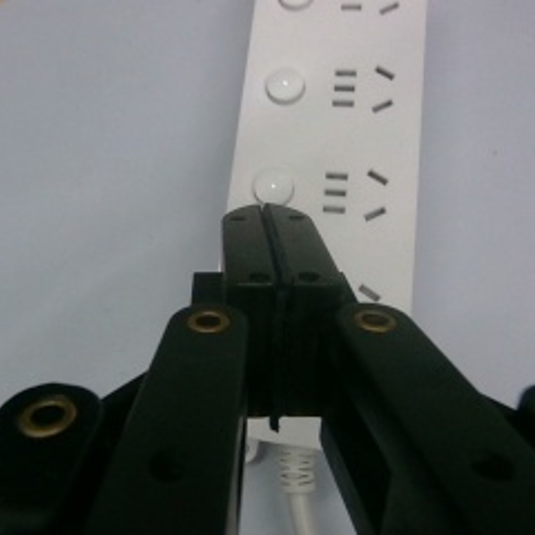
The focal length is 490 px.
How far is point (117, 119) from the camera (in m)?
0.24
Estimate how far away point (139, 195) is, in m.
0.23
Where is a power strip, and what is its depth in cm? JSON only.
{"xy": [326, 148], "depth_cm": 18.6}
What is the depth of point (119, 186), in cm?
23.1
